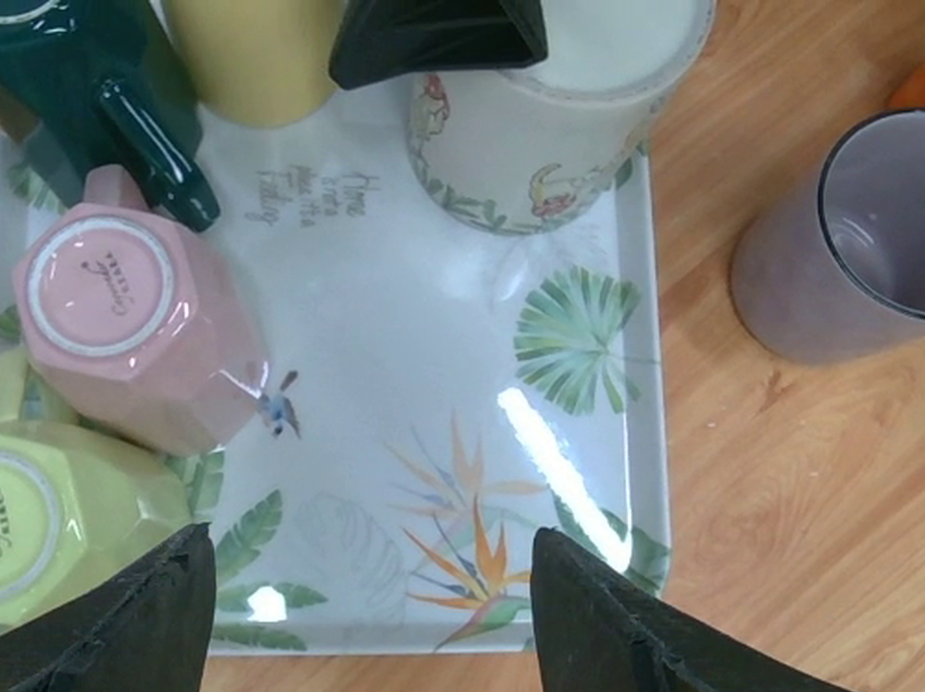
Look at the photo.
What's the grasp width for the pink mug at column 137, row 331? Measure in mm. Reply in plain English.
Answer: Edge to edge, the pink mug at column 137, row 331 spans 74 millimeters.
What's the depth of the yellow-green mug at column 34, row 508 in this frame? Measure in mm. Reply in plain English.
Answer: The yellow-green mug at column 34, row 508 has a depth from the camera of 250 millimeters.
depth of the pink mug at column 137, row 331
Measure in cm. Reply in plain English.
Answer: The depth of the pink mug at column 137, row 331 is 25.9 centimeters.
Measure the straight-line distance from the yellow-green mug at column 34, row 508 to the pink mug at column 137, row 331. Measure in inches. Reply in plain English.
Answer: The yellow-green mug at column 34, row 508 and the pink mug at column 137, row 331 are 2.6 inches apart.
